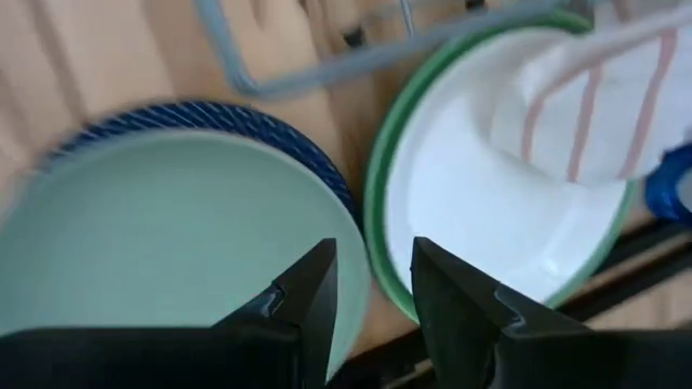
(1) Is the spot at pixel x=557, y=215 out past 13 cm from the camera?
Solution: yes
